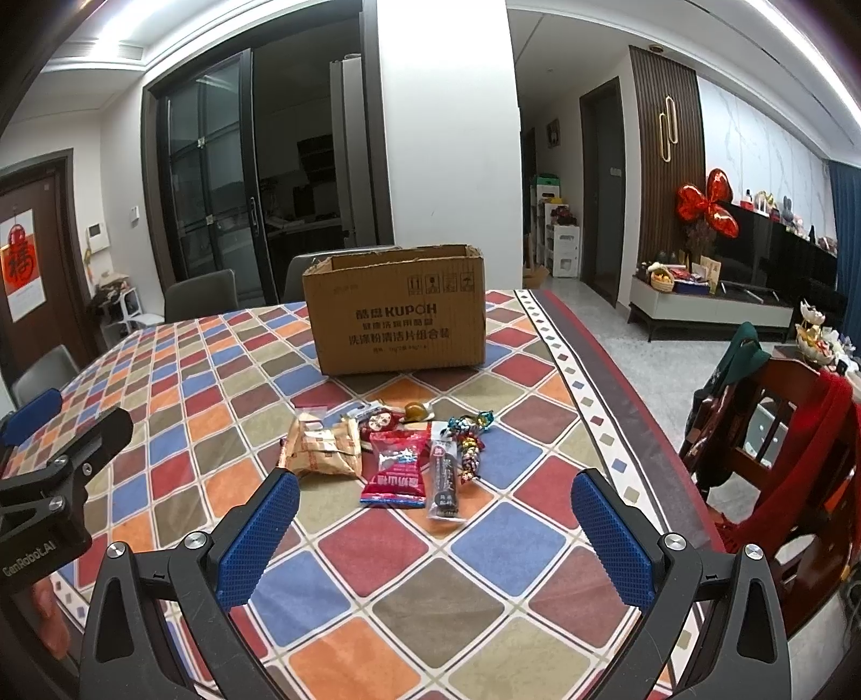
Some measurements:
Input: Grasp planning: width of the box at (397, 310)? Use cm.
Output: Probably around 22.6 cm.
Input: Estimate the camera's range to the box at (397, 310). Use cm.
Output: Roughly 40.5 cm.
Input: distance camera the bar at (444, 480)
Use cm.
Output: Somewhere near 26.9 cm.
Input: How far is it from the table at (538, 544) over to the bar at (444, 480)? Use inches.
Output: ~3.8 in
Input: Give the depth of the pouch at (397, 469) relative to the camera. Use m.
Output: Roughly 0.278 m.
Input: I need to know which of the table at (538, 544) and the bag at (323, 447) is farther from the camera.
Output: The farther one is the bag.
